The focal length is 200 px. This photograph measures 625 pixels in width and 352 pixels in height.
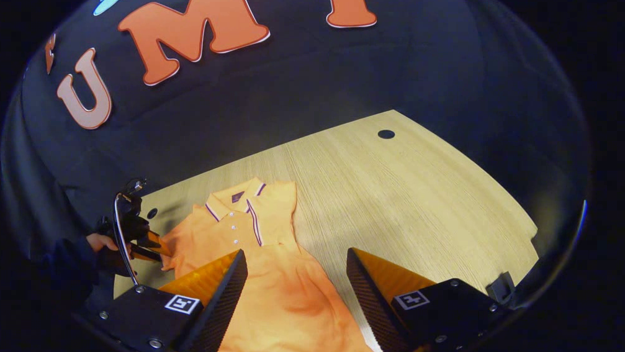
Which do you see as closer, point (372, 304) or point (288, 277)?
point (372, 304)

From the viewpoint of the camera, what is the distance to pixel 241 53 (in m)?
0.38

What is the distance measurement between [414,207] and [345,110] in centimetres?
40.1

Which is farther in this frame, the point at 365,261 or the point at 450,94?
the point at 450,94

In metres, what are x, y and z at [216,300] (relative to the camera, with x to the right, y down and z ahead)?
(-0.046, 0.073, 0.073)

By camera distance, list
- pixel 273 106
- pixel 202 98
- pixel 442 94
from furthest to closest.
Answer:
pixel 442 94 > pixel 273 106 > pixel 202 98

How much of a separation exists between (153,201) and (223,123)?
41.7 centimetres

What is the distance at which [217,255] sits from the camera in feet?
1.12

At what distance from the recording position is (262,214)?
408 mm

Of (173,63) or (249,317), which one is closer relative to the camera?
(249,317)

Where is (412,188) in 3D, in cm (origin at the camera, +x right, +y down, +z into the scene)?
(22.0, 3.2, 39.8)

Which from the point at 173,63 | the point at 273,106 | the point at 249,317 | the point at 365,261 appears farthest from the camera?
the point at 273,106

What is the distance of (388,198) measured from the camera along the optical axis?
1.290 ft

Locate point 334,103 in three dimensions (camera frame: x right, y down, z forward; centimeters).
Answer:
(7.3, -25.0, 57.1)

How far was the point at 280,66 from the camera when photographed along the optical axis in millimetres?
434

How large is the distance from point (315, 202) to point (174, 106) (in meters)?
0.47

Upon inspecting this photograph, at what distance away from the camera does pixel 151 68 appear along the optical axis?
306mm

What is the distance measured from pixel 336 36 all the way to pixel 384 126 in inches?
13.77

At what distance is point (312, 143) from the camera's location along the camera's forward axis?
23.94 inches

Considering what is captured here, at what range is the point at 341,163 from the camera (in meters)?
0.51

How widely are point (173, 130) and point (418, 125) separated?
776 mm

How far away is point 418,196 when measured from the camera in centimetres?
37.9

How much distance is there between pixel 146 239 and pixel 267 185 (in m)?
0.33
